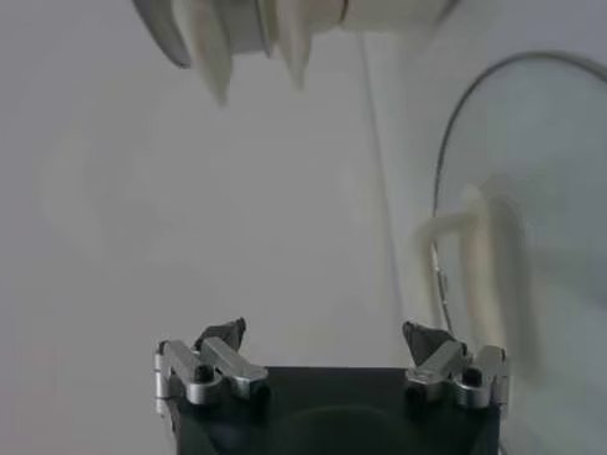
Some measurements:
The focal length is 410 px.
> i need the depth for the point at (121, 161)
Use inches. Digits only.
24.2
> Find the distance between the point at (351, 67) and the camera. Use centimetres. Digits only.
60.4
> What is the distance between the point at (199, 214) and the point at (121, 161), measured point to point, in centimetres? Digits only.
14.1
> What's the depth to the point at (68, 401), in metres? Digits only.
0.625
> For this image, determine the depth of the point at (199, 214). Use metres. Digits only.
0.617
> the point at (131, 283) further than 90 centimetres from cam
Nope.
